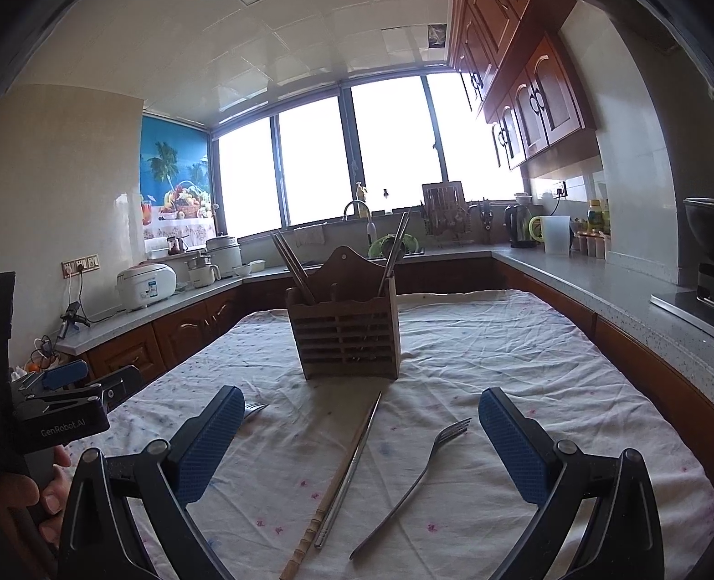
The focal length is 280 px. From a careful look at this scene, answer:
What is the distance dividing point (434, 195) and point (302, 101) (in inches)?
58.09

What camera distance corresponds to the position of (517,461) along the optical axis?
0.07 meters

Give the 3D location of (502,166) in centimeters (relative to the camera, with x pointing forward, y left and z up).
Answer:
(159.2, -97.8, 85.3)

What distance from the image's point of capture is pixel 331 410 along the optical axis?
1.045 ft

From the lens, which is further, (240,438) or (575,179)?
(575,179)

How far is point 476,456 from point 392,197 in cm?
204.1

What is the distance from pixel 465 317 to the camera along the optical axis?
0.56 m

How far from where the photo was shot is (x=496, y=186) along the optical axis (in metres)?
1.84

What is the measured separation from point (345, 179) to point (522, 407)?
7.065 feet

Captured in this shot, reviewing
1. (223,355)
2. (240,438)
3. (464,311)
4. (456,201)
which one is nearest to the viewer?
(240,438)

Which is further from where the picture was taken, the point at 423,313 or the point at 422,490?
the point at 423,313

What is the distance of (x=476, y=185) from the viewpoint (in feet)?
6.17

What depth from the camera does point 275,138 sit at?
2162 millimetres

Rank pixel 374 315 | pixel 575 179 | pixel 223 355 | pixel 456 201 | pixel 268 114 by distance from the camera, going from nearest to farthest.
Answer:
pixel 374 315 → pixel 223 355 → pixel 575 179 → pixel 456 201 → pixel 268 114

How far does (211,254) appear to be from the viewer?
182.5cm

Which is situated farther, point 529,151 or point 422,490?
point 529,151

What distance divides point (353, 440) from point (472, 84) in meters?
1.96

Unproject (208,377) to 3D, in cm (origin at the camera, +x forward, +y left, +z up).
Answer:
(44.3, 27.2, -15.5)

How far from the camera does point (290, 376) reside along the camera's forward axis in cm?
42.0

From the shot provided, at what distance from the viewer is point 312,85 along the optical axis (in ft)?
6.35

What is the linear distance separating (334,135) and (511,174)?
1.44 m

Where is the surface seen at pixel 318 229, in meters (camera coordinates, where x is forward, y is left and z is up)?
(2.034, 0.282, 0.449)

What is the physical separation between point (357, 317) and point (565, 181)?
63.56 inches
